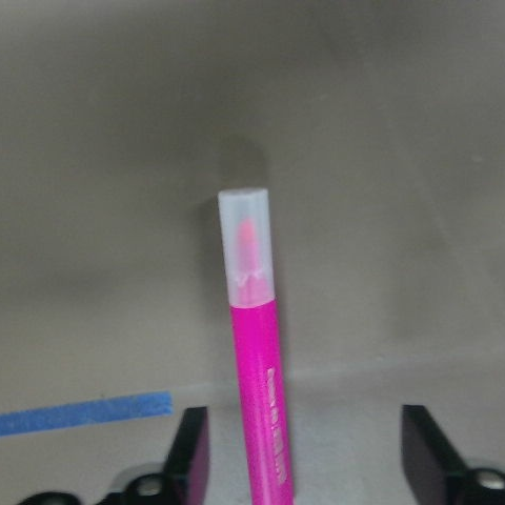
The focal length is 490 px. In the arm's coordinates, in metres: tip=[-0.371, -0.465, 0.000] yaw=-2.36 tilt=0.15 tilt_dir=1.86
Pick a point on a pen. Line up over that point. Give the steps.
Pen: at (261, 400)
Spot straight below the gripper: (303, 399)
Error right in the image: about -0.015 m
Error up in the image: about 0.005 m
Image right, in the arm's axes = (cos(yaw), sin(yaw)) = (cos(-2.36), sin(-2.36)) = (-0.710, -0.704)
Image up, in the arm's axes = (-sin(yaw), cos(yaw)) = (0.704, -0.710)
Move = error right * image right + error up * image up = -0.015 * (-0.710, -0.704) + 0.005 * (0.704, -0.710) = (0.014, 0.007) m
New position = tip + move = (-0.371, -0.465) + (0.014, 0.007) = (-0.357, -0.458) m
Distance to move = sqrt(0.014^2 + 0.007^2) = 0.016 m
Lined up before the move (within 0.02 m)? 0.016 < 0.02, so yes
